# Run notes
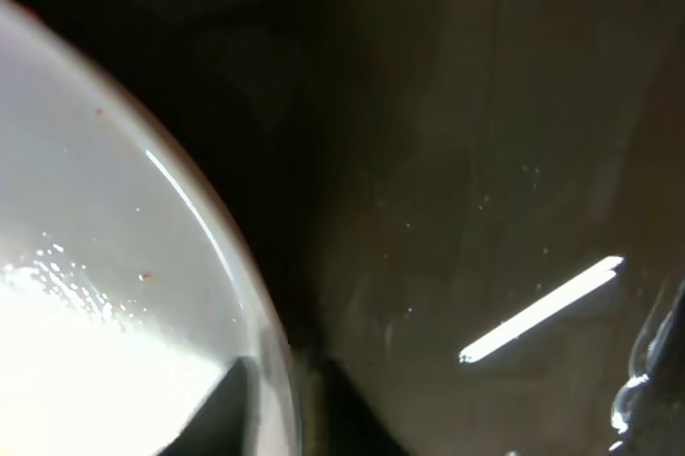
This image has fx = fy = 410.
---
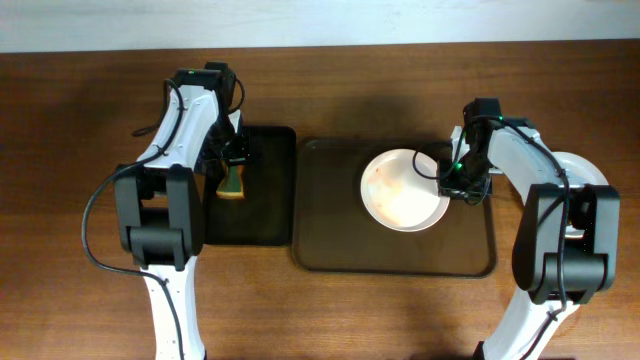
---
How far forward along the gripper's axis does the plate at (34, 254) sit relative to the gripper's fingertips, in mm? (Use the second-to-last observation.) 17
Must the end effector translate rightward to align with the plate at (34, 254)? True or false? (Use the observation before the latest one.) False.
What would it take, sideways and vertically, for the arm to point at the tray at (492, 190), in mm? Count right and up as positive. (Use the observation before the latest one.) (40, 45)
